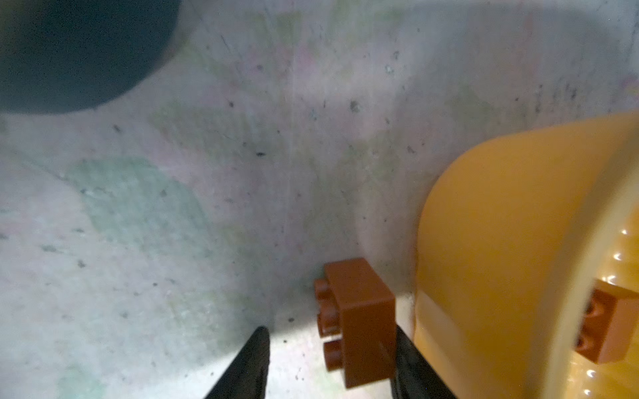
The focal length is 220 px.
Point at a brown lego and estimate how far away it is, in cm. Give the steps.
Pixel: (356, 300)
Endpoints: (318, 326), (394, 319)
Size in the image = √((394 - 318)² + (326 - 319)²) = 76 px
Actual size ≈ 2.7 cm
Distance = focal length · actual size / size in the image = 220 · 2.7 / 76 = 7.8 cm
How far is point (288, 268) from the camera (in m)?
0.098
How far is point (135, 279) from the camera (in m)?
0.085
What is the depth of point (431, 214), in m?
0.098
